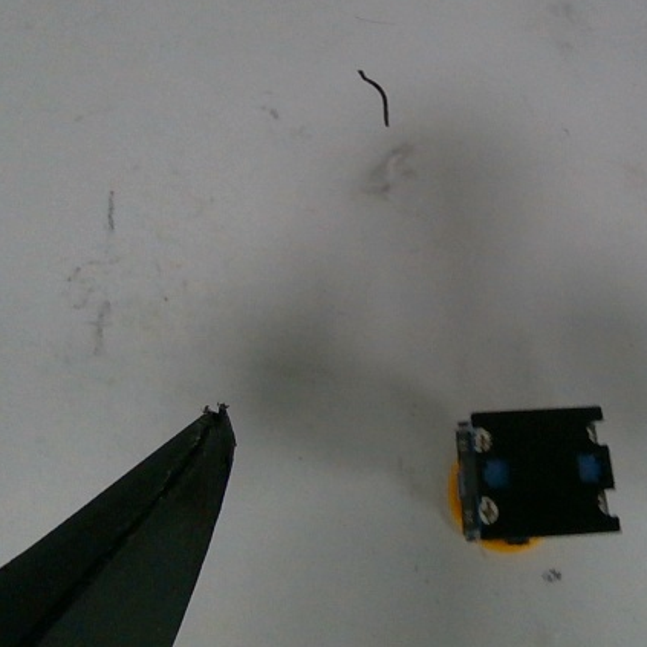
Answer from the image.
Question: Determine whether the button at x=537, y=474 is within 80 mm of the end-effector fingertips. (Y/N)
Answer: Y

